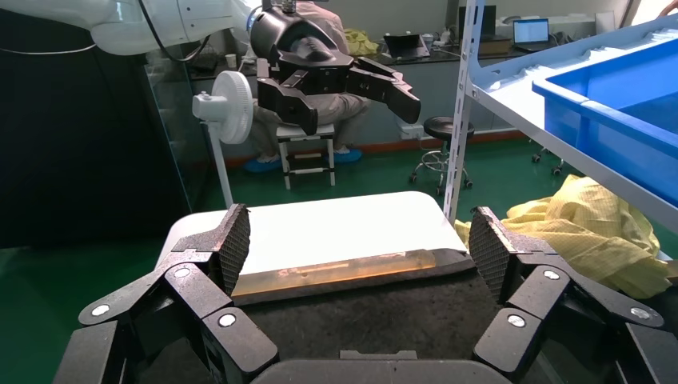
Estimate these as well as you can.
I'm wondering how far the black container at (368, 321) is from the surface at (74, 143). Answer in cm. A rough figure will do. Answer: 174 centimetres.
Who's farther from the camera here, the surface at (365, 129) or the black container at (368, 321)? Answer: The surface at (365, 129).
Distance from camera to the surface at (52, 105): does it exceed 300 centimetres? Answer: No.
